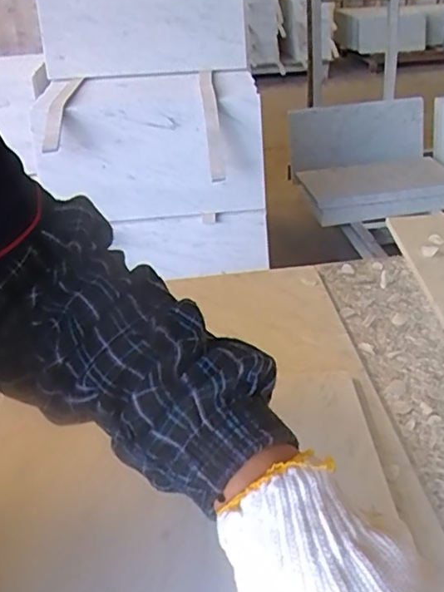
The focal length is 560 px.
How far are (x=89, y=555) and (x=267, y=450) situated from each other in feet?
0.599

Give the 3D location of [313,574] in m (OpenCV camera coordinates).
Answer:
(0.037, 0.112, 0.231)

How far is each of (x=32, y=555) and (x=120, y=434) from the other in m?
0.157

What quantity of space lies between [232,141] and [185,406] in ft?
4.317

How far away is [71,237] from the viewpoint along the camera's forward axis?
0.313 m

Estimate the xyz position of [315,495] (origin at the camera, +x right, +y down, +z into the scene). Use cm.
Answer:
(4.1, 8.8, 25.2)

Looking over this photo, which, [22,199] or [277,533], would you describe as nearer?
[277,533]

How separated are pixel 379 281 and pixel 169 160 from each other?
0.946 metres

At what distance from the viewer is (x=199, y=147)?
56.55 inches

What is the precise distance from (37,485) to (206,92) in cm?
123.4

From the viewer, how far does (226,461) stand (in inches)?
10.21

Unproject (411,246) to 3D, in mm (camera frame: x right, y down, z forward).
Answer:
(234, -61, 690)

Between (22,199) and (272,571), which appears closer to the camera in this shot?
(272,571)

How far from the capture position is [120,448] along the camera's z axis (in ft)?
0.927

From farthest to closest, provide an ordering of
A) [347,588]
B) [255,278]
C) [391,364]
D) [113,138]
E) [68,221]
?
1. [113,138]
2. [255,278]
3. [391,364]
4. [68,221]
5. [347,588]

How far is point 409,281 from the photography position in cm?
64.3

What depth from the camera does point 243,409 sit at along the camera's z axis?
27.6 cm

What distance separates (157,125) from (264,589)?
4.388 ft

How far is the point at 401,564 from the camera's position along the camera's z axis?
0.786ft

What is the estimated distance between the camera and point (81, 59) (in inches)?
62.57

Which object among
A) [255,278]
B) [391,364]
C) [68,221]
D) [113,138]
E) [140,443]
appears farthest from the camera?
[113,138]

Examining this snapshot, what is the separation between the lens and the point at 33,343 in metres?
0.321

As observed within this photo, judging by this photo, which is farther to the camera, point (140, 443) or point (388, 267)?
point (388, 267)
